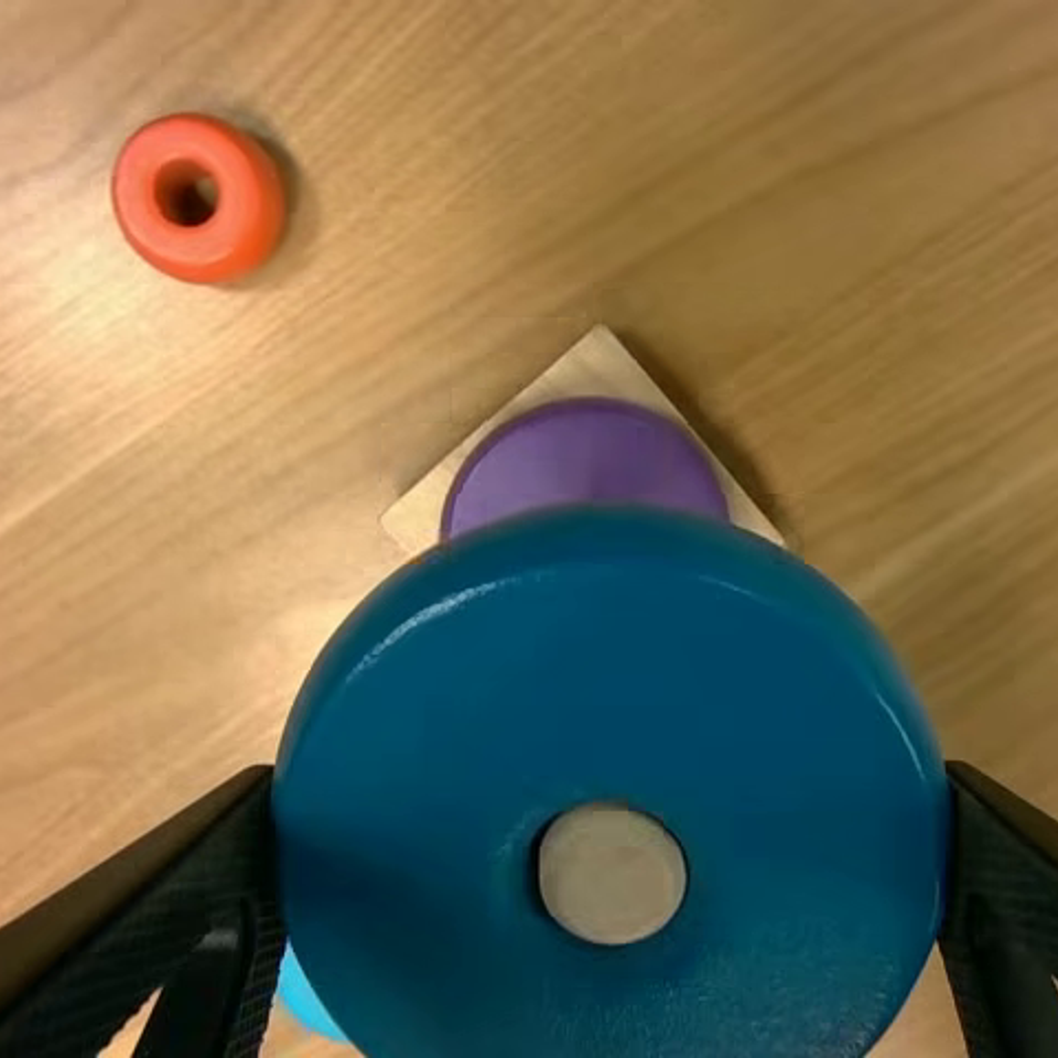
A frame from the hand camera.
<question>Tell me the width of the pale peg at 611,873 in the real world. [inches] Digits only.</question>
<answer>0.6</answer>
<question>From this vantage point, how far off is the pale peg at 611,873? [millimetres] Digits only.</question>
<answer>82</answer>
